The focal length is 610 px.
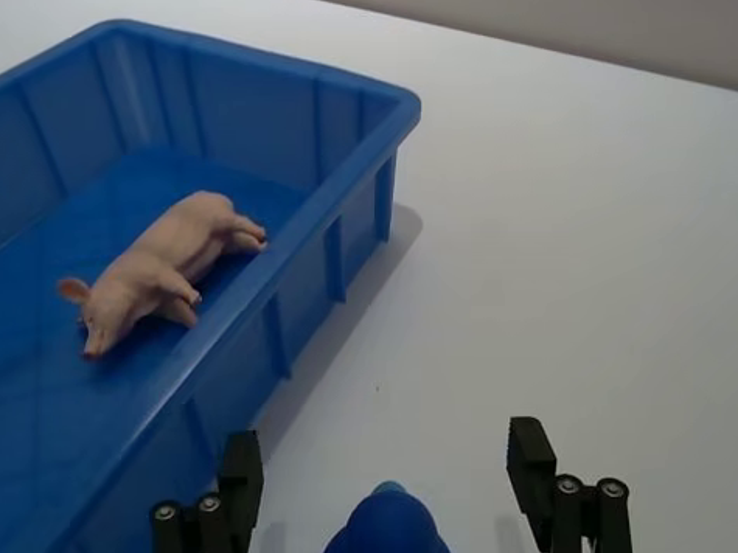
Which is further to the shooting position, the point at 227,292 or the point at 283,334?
the point at 283,334

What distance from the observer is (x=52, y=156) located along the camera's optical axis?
30.1 centimetres

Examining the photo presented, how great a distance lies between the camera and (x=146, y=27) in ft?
1.020

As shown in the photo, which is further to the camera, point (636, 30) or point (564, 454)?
point (636, 30)

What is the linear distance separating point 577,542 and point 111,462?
0.112 meters

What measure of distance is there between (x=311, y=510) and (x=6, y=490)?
0.108 m

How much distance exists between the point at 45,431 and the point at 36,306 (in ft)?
0.215

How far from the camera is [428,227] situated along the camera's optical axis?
320 millimetres

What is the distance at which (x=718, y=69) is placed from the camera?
0.428 meters

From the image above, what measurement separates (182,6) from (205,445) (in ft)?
1.383

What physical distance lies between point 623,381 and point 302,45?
0.336m

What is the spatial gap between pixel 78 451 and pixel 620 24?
43.3 cm

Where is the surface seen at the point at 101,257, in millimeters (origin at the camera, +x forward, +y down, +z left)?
(292, -9, 128)

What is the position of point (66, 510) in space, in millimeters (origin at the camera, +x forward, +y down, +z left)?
(138, 54, 70)

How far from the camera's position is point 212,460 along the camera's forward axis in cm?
21.1

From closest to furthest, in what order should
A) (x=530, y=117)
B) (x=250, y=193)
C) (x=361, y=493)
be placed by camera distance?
(x=361, y=493) < (x=250, y=193) < (x=530, y=117)

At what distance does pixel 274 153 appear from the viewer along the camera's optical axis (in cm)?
31.9

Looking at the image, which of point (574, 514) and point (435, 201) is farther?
point (435, 201)

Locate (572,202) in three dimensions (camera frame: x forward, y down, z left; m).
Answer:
(0.336, -0.040, -0.111)

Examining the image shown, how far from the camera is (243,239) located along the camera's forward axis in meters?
0.276

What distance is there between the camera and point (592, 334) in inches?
10.71

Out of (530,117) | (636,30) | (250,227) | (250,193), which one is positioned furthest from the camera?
(636,30)

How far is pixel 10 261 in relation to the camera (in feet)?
0.939
